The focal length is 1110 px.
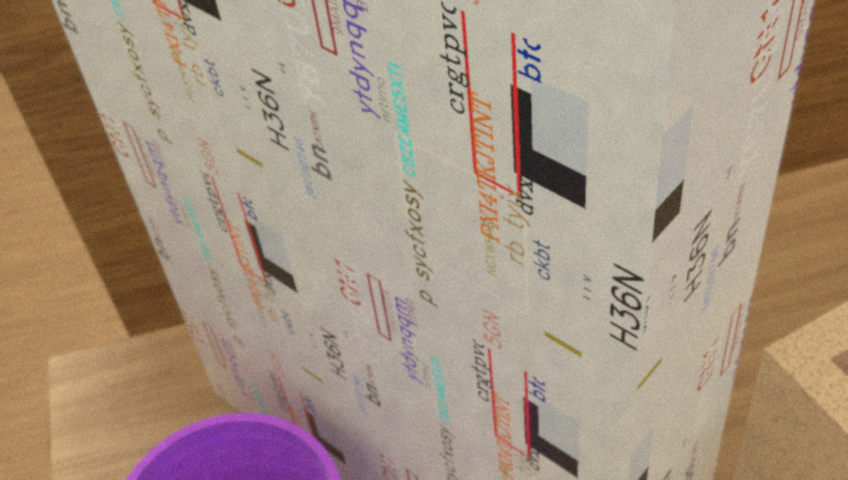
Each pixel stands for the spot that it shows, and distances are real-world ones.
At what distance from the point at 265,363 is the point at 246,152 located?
0.122 meters

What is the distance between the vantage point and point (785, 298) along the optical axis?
0.468 metres

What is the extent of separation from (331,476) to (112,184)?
35.2 centimetres

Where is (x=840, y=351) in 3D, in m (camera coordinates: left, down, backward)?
(-0.115, 0.031, -0.306)

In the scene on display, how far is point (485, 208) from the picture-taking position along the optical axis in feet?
0.748

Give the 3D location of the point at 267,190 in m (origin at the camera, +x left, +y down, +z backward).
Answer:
(0.042, -0.013, -0.295)

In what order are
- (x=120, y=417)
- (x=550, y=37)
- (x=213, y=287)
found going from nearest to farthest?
(x=550, y=37), (x=213, y=287), (x=120, y=417)

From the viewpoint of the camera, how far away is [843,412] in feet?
0.963

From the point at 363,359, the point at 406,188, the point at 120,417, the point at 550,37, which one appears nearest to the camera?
the point at 550,37

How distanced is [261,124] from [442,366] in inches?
3.09

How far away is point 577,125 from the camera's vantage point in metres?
0.191

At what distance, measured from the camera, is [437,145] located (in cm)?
22.5

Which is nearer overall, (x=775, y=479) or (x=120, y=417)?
(x=775, y=479)

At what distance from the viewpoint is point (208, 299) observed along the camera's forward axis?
0.388 m

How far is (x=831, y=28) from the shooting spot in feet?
2.281

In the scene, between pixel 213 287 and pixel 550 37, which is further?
pixel 213 287

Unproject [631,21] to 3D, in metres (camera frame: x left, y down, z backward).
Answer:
(-0.031, -0.033, -0.167)

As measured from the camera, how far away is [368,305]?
0.299 metres

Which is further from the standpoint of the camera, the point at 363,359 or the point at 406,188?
the point at 363,359

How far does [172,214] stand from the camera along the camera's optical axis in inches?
14.07

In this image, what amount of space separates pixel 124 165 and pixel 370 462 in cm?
13.0

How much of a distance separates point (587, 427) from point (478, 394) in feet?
0.124

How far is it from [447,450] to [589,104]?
166 mm
